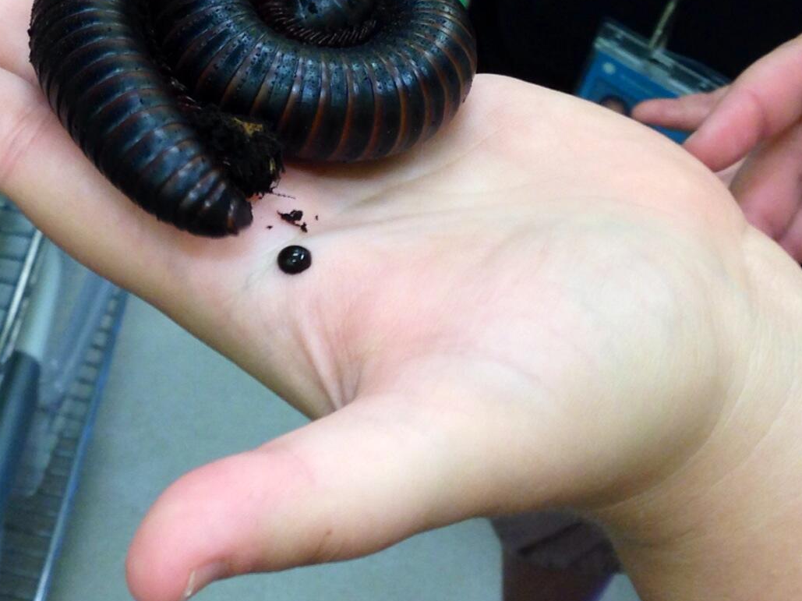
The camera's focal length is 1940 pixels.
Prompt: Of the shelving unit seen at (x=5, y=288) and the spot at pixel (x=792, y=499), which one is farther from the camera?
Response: the shelving unit seen at (x=5, y=288)

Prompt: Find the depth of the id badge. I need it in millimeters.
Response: 855 millimeters

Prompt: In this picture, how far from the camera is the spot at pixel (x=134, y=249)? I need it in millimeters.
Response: 642 millimeters

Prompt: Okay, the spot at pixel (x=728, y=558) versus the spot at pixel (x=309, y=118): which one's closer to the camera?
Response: the spot at pixel (x=728, y=558)

